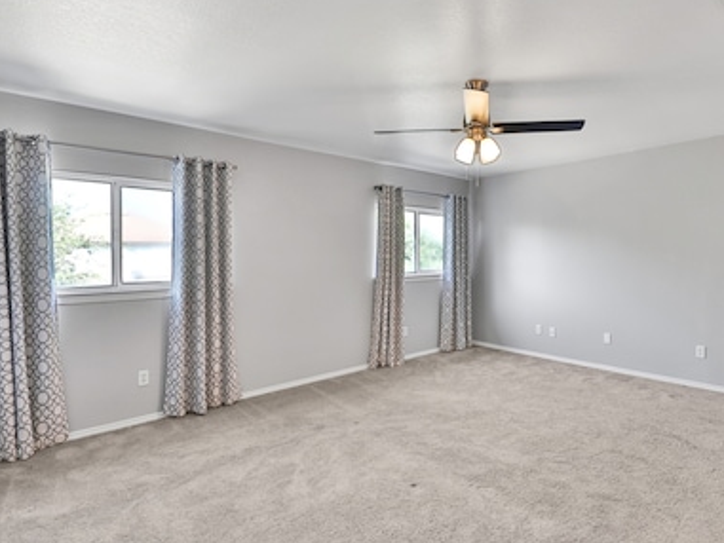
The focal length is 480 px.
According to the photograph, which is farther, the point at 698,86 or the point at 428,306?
the point at 428,306

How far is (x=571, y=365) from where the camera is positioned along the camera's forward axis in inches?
207

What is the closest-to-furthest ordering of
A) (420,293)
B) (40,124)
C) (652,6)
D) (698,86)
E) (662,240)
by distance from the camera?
1. (652,6)
2. (698,86)
3. (40,124)
4. (662,240)
5. (420,293)

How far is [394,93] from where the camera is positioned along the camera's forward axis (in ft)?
10.7

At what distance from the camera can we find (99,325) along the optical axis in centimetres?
399

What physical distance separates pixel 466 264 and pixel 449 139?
232cm

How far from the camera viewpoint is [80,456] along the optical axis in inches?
139

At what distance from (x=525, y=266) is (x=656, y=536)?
406cm

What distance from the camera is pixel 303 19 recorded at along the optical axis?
91.5 inches

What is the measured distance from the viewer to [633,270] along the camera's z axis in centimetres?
472

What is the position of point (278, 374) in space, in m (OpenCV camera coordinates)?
(-0.74, 0.99, 4.89)

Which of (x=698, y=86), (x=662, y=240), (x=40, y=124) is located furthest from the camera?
(x=662, y=240)

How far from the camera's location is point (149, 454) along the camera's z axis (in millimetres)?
3494

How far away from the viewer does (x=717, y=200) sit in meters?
4.02

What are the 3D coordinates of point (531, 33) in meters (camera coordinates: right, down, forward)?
(0.85, -1.19, 2.26)

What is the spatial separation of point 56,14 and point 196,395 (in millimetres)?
2874

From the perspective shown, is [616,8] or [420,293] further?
[420,293]

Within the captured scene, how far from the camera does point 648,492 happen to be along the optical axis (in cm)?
248

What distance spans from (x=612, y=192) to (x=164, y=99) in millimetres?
4297

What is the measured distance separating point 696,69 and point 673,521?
8.20 feet

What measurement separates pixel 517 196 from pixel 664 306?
2.21 meters

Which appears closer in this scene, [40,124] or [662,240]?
[40,124]

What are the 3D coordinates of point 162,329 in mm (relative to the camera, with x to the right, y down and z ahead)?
(-1567, 460, 4276)
